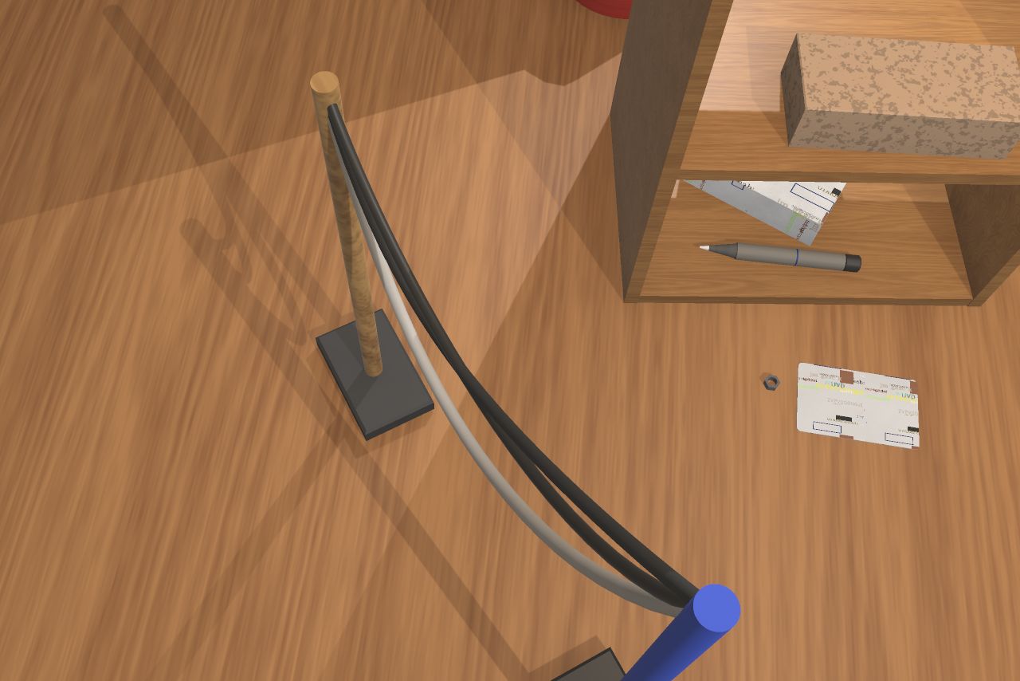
How far back from the lens is the marker at [788, 256], in mm? Return JSON.

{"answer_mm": 760}

distance from camera to the nut at [772, 379], in mm? Return JSON.

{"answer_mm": 735}

Could you estimate how much farther the card at [857, 406] is from the camera than the box at [901, 96], in mm? Return JSON.

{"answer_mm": 128}

Depth estimate for the surface at [976, 293], please. (Unit: mm) Return JSON.

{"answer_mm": 759}

Let me know the depth of the surface at [974, 194]. (Unit: mm) Return JSON.

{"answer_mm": 764}

Guess how far the surface at [735, 385] is from the lens. (Unit: mm) Return JSON.

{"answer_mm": 734}

Could you estimate how far the surface at [1003, 202] is from the camera, in mm? Return JSON.

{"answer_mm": 722}

